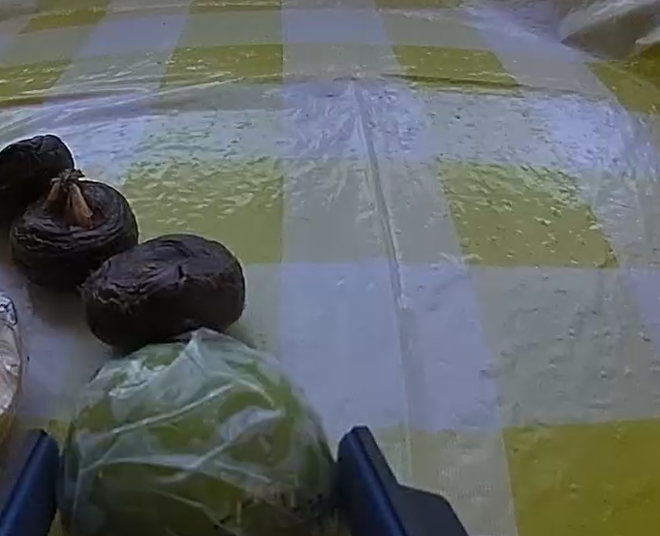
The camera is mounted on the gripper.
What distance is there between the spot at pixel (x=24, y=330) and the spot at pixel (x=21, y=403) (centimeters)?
2.6 cm

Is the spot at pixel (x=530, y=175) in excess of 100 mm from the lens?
Yes

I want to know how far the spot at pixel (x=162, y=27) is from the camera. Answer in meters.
0.318 m

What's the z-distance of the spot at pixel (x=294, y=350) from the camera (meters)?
0.155 m

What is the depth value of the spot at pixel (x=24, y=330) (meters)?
0.155 m

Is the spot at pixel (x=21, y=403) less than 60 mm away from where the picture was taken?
No

